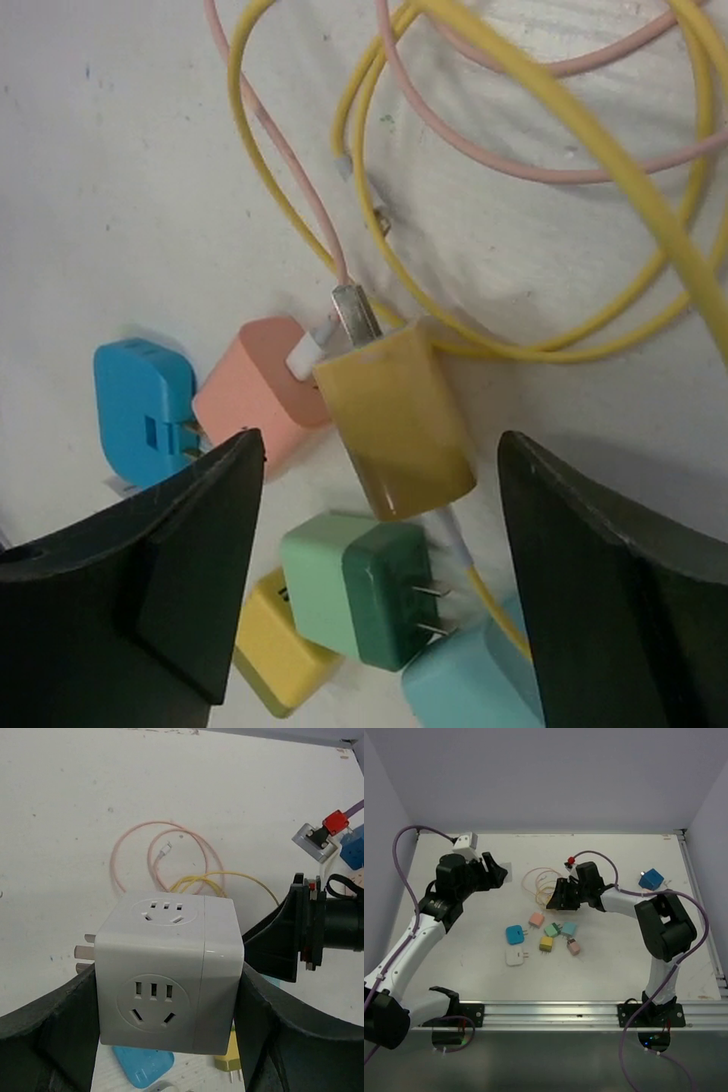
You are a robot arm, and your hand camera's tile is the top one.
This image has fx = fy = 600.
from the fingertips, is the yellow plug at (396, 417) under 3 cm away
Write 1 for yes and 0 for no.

1

